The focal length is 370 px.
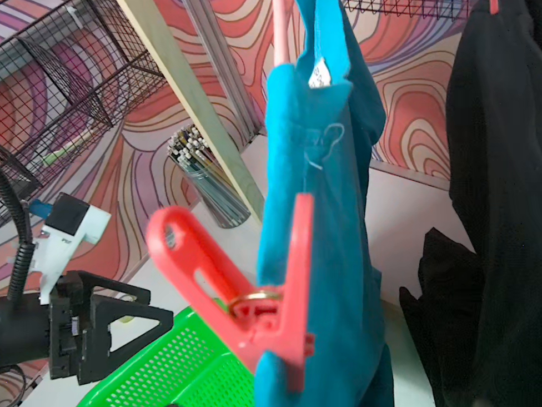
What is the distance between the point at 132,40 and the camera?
68.3cm

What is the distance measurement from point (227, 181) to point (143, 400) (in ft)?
1.131

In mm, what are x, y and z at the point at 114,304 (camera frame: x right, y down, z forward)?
(-134, 84, 356)

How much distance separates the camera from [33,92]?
61.7cm

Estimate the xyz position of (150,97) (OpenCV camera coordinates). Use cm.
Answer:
(-22.7, -19.2, 77.6)

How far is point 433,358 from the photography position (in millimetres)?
429

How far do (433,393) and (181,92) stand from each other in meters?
0.416

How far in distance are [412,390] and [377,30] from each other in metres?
0.496

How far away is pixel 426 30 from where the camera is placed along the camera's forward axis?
518 mm

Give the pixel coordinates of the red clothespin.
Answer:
(265, 304)

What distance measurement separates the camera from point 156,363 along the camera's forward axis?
1.830 feet

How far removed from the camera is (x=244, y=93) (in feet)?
2.949

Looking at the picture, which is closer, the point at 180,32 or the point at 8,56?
the point at 8,56

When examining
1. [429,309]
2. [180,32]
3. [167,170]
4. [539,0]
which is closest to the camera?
[539,0]

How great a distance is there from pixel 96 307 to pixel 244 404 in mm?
282

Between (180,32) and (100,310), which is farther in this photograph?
(180,32)

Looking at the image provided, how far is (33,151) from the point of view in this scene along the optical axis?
0.613m

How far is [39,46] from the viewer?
0.599 metres
